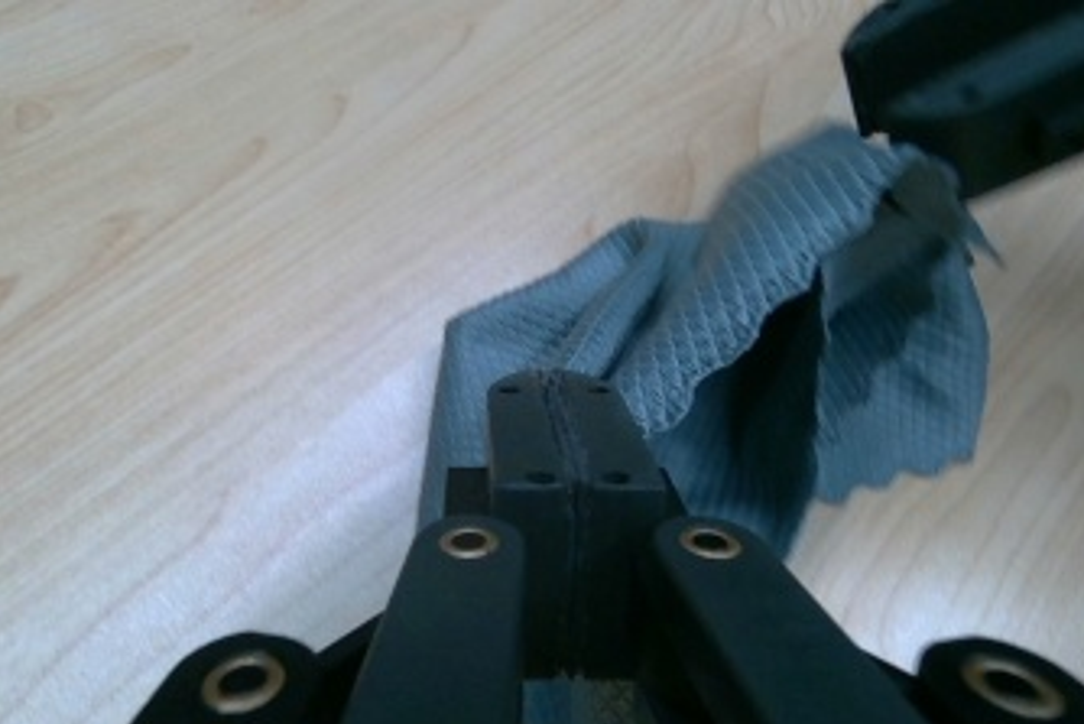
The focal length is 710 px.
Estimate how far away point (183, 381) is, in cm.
17.7
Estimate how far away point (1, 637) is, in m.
0.142
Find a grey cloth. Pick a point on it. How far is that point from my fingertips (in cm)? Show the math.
Where the fingertips would meet: pixel (537, 437), depth: about 11.4 cm
Grey cloth: pixel (738, 326), depth: about 9.5 cm
Forward = object depth - fingertip depth = 9.5 - 11.4 = -1.9 cm
Right of the fingertips: about 2.6 cm
Down from the fingertips: about -1.6 cm
Total distance = sqrt(forward^2 + right^2 + down^2) = sqrt((-1.9)^2 + 2.6^2 + (-1.6)^2) = 3.6 cm
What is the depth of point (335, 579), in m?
0.154
